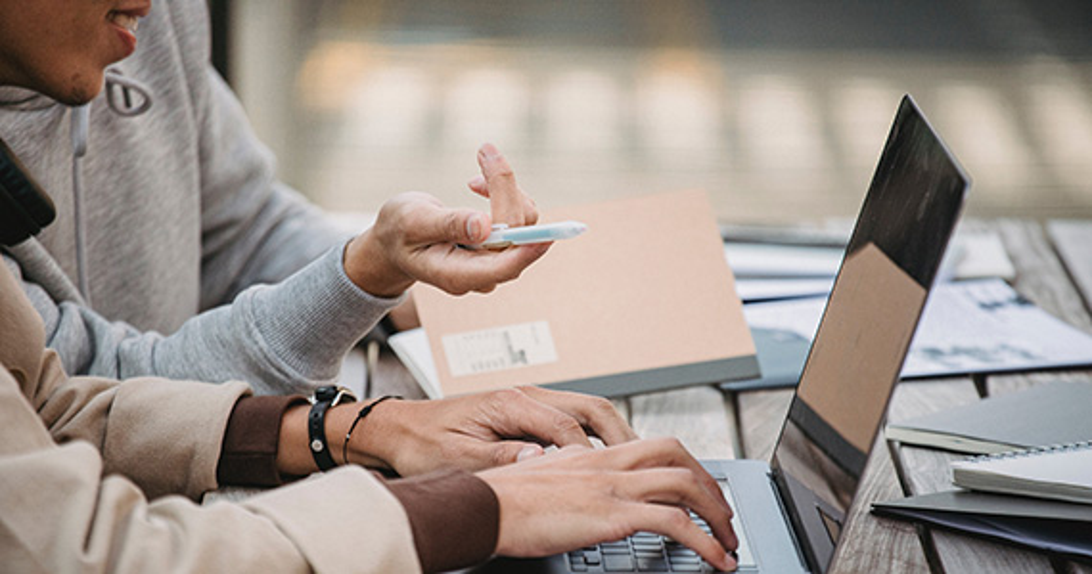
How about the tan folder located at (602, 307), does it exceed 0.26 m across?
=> No
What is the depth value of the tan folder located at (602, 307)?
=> 1.42 m
